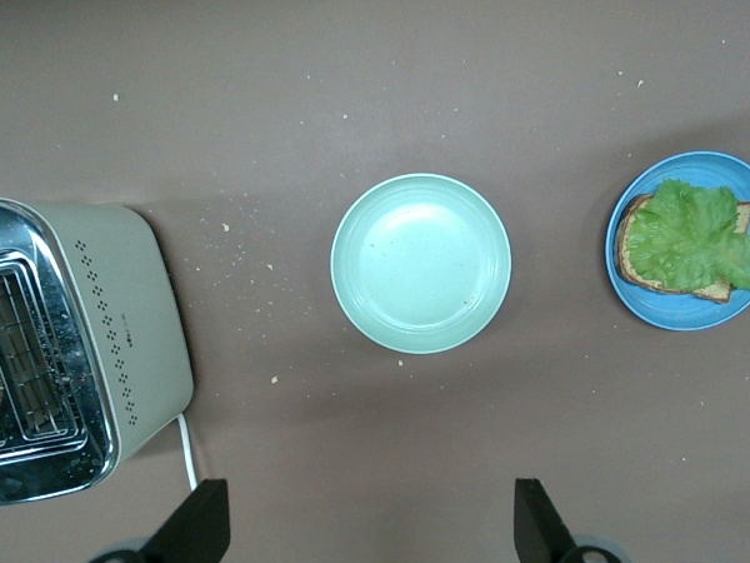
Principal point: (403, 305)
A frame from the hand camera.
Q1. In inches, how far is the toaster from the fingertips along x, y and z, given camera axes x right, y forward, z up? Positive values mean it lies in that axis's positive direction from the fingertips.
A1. [-9.4, 8.8, 0.3]

